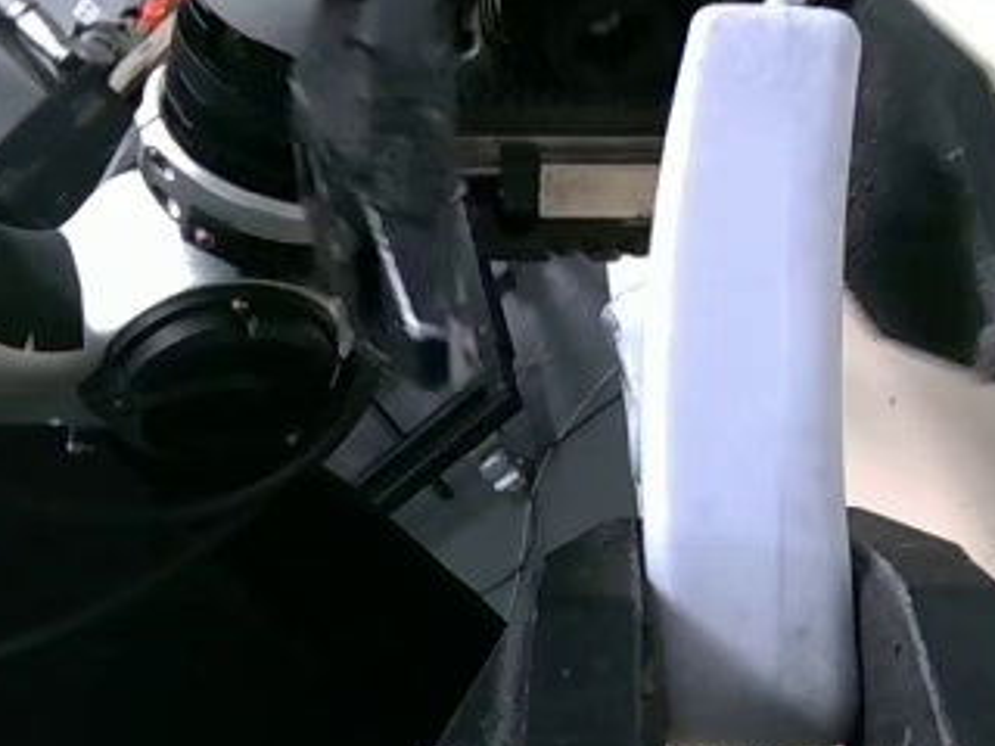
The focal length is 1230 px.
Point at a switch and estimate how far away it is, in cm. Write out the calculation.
Position in the image: (750, 408)
Edges: (632, 380), (841, 381)
Apparent span = sqrt((841 - 632)^2 + (381 - 380)^2) = 209 px
True span: about 1.5 cm
Distance from the camera = focal length * true span / apparent span = 1230 * 1.5 / 209 = 8.8 cm
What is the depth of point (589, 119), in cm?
17.1
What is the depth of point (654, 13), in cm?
16.6
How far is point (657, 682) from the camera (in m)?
0.07
